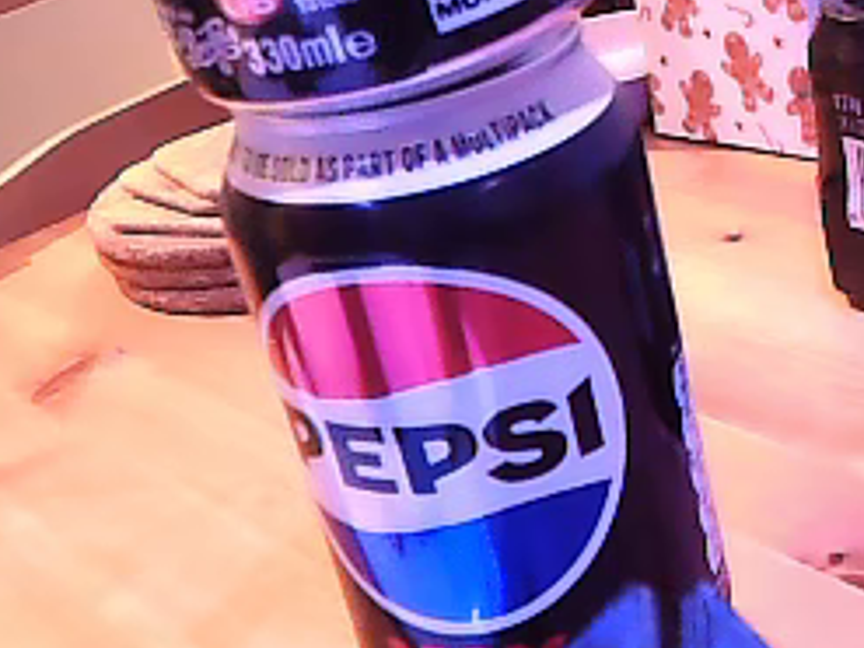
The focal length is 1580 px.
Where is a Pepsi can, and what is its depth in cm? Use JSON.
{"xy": [452, 260], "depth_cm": 21.6}
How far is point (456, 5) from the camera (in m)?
0.202
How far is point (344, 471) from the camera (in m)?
0.239
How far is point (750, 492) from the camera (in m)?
0.522
